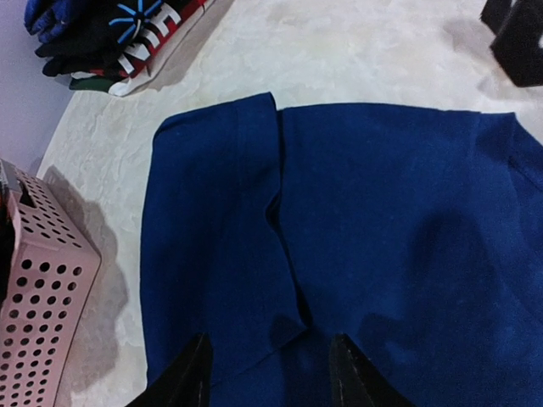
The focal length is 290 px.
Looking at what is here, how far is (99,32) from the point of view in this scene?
173mm

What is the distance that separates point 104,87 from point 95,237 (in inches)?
6.81

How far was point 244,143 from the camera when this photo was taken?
17.0 centimetres

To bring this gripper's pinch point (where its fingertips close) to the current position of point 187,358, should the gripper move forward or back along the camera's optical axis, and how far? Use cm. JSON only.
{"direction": "back", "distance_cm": 1.9}

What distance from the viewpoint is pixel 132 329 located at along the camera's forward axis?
182 millimetres

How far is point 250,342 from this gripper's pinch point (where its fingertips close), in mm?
60

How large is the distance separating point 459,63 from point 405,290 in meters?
0.15

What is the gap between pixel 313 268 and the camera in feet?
0.48

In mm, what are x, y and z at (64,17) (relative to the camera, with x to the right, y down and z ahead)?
(-172, -153, 167)

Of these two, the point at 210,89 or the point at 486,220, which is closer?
the point at 486,220

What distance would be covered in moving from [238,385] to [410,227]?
12.8 centimetres

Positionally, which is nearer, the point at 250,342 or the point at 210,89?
the point at 250,342

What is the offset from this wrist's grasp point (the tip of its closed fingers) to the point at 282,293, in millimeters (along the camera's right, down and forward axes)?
(6, -3, 55)

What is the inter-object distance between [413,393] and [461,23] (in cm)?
24.0

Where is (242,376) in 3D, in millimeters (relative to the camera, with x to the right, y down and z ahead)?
(-15, 100, 142)

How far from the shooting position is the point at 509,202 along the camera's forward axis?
0.12m

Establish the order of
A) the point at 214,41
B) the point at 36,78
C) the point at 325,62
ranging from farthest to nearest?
the point at 36,78
the point at 214,41
the point at 325,62

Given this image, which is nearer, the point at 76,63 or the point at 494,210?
the point at 494,210

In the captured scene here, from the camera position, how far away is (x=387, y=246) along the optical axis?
136mm

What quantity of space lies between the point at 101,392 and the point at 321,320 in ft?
0.66

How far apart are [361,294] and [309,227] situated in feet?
0.15

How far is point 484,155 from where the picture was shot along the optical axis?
126 millimetres

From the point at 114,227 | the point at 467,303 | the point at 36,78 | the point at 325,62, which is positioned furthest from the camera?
the point at 36,78

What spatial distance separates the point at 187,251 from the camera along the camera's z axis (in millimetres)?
163

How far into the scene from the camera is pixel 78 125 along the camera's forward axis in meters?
0.30

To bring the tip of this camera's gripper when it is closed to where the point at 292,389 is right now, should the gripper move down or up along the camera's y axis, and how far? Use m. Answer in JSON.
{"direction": "down", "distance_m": 0.049}

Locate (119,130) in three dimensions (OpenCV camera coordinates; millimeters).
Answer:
(-147, -68, 253)
